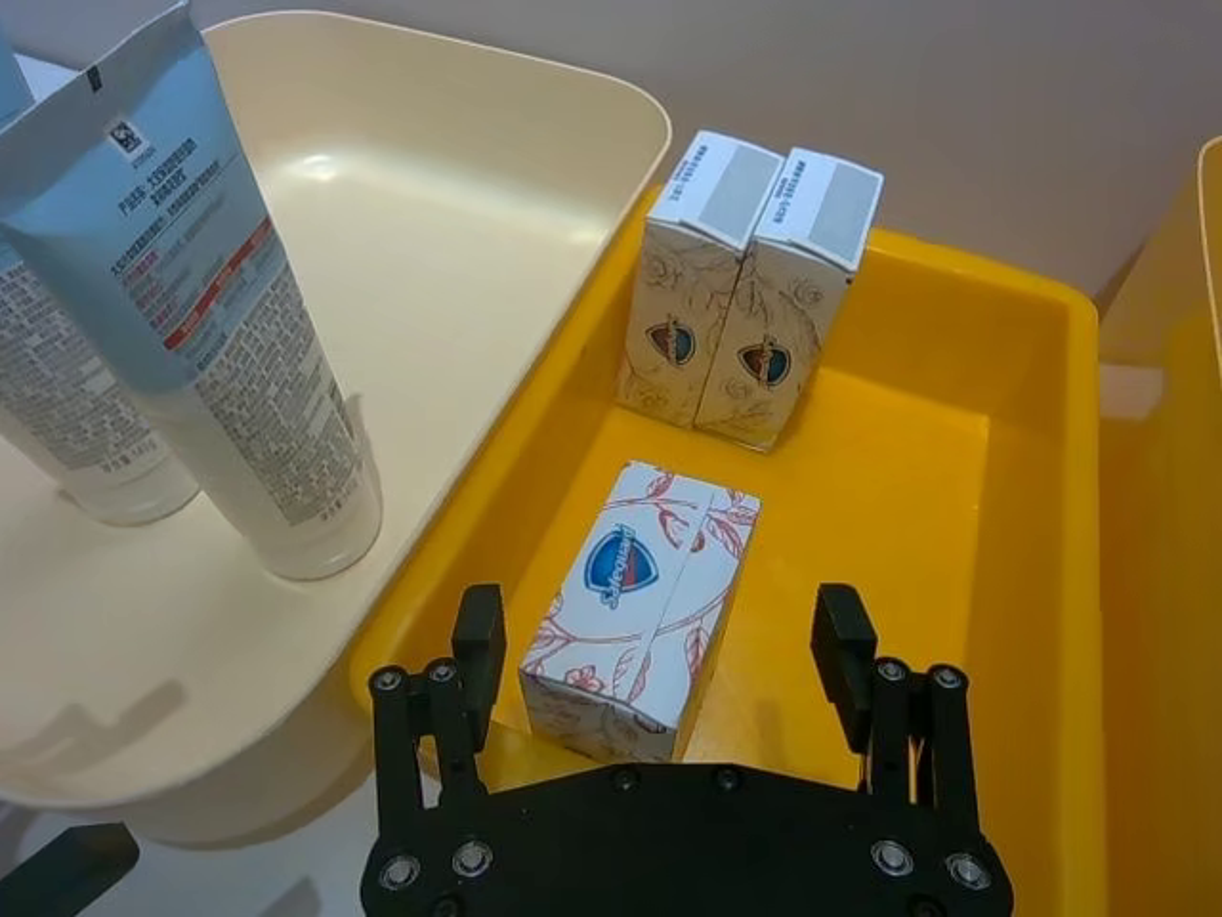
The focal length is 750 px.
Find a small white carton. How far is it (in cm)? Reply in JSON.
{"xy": [638, 602], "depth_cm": 16.2}
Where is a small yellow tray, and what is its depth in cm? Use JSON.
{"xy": [955, 497], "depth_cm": 30.9}
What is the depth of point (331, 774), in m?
0.222
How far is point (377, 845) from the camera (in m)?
0.112
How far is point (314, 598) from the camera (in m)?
0.272
